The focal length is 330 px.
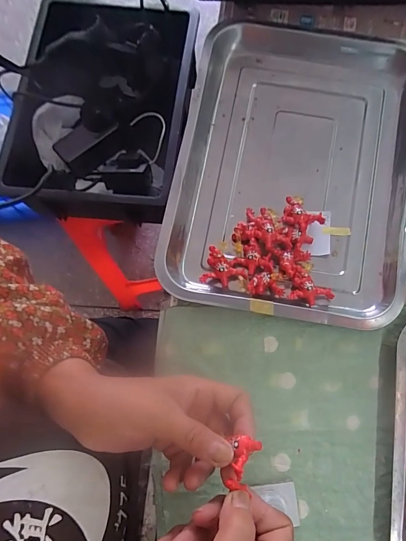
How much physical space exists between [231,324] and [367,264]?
0.166m

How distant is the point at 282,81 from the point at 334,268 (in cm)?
24.4

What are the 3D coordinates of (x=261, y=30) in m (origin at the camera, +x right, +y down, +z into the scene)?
(0.081, -0.264, 0.475)

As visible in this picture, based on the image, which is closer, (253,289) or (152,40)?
(253,289)

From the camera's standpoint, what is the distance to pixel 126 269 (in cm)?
127.3

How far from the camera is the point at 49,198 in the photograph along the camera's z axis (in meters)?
0.703

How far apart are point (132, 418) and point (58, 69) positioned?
30.48 inches

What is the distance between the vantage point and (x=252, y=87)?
0.469 meters

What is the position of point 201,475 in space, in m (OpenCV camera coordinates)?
(-0.001, 0.160, 0.226)

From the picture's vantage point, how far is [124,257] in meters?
1.288

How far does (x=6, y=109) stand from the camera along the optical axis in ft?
4.828

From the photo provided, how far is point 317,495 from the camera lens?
26.0 centimetres

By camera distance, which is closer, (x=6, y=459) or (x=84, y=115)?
(x=6, y=459)

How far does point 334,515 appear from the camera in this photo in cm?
24.9

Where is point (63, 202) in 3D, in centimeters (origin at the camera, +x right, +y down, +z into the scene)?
(-23.4, -9.6, 70.3)

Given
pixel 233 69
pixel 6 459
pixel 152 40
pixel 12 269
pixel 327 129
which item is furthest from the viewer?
pixel 152 40

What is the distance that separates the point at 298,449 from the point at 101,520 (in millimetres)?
183

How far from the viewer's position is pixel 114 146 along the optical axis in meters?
0.791

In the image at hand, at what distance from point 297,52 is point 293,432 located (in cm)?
44.5

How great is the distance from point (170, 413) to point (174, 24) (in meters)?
0.816

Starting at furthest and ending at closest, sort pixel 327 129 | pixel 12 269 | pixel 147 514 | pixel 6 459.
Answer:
pixel 327 129
pixel 12 269
pixel 147 514
pixel 6 459

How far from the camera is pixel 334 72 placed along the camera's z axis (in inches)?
17.73

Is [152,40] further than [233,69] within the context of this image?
Yes
